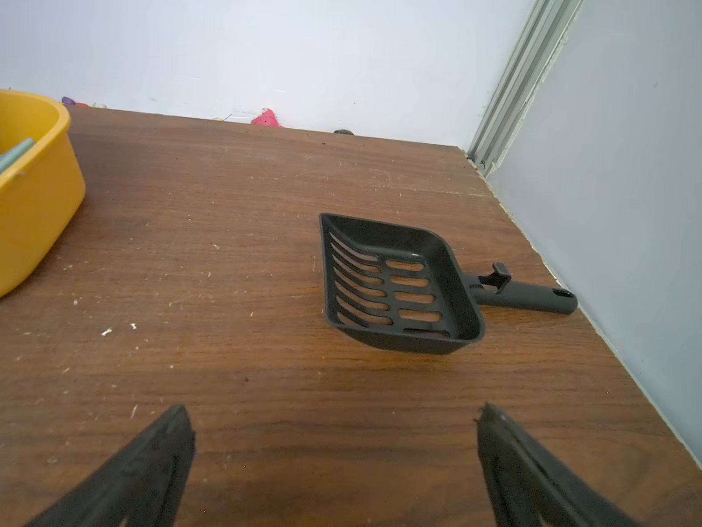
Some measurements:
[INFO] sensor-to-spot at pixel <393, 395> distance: 7 in
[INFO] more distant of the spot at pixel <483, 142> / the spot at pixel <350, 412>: the spot at pixel <483, 142>
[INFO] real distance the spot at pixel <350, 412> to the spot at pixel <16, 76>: 20 in
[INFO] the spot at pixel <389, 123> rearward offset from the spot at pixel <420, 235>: 6 in
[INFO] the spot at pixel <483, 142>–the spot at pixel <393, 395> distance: 15 in
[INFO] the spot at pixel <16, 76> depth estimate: 13 in
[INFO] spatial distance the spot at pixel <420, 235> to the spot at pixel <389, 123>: 9 in
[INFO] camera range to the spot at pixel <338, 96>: 15 in
